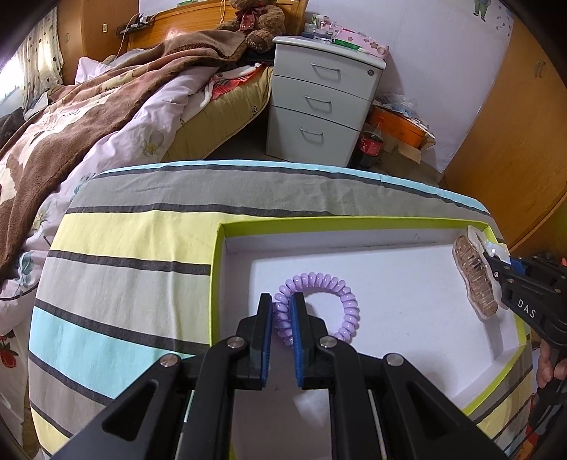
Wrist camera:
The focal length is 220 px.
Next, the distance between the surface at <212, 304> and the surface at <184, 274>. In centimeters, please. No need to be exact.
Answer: 5 centimeters
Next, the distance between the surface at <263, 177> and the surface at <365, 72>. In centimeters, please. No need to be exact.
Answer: 70 centimeters
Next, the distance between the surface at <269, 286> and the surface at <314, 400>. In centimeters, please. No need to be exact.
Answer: 8 centimeters
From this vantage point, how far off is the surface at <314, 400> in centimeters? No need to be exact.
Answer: 10 centimeters
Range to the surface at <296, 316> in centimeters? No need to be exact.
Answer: 10 centimeters
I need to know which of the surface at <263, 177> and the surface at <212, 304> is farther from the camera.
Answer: the surface at <263, 177>
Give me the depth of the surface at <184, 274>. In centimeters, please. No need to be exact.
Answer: 14 centimeters
